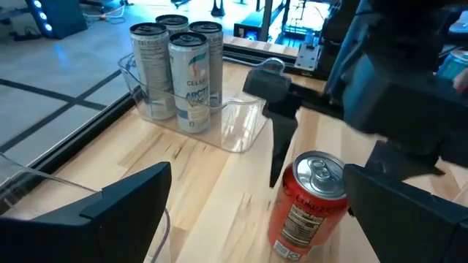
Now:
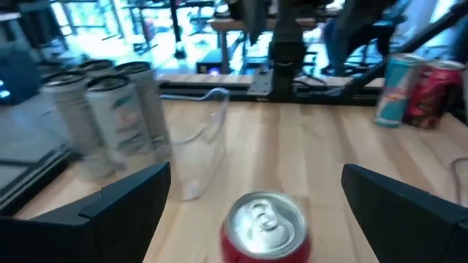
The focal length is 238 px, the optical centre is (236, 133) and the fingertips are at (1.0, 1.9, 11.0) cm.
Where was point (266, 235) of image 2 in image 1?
[321, 182]
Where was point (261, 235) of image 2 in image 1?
[318, 181]
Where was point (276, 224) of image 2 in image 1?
[329, 176]
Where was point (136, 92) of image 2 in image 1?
[208, 51]
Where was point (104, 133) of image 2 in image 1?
[177, 83]
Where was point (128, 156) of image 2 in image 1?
[191, 106]
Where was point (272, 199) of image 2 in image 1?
[325, 158]
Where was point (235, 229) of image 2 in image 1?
[298, 174]
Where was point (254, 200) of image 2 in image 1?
[312, 157]
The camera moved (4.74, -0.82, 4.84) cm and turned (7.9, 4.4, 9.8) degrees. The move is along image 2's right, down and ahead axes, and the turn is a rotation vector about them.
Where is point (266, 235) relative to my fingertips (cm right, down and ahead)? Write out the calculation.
Same point in image 1: (321, 182)
Lens distortion: small
With the camera's turn undone = (321, 182) rotated by (-7.9, -4.4, -9.8) degrees = (313, 201)
Parallax in x = 313 - 266 = 47 px
Pixels from centre = 313 - 236 = 77 px
Depth = (focal length × move right - pixels from centre × move ahead) / parallax = (238 × 4.74 - 77 × 4.84) / 47 = (1128.12 - 372.68) / 47 = 755.44 / 47 = 16.1 cm
Right of the camera = (x - centre x) × depth / focal length = (266 - 236) × 16.1 / 238 = 2.0 cm
Down from the camera = (y - centre y) × depth / focal length = (235 - 133) × 16.1 / 238 = 6.9 cm
Offset = (right, down, depth) - fingertips = (2.0, 6.9, 16.1) - (1.0, 1.9, 11.0) = (1.0, 5.0, 5.1) cm
If I closed now, would that point be between the fingertips? no
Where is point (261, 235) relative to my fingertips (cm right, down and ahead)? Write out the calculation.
Same point in image 1: (318, 181)
Lens distortion: small
With the camera's turn undone = (318, 181) rotated by (-7.9, -4.4, -9.8) degrees = (310, 201)
Parallax in x = 310 - 261 = 49 px
Pixels from centre = 310 - 236 = 74 px
Depth = (focal length × move right - pixels from centre × move ahead) / parallax = (238 × 4.74 - 74 × 4.84) / 49 = (1128.12 - 358.16) / 49 = 769.96 / 49 = 15.7 cm
Right of the camera = (x - centre x) × depth / focal length = (261 - 236) × 15.7 / 238 = 1.6 cm
Down from the camera = (y - centre y) × depth / focal length = (235 - 133) × 15.7 / 238 = 6.7 cm
Offset = (right, down, depth) - fingertips = (1.6, 6.7, 15.7) - (1.0, 1.9, 11.0) = (0.6, 4.8, 4.7) cm
If I closed now, would that point be between the fingertips? no
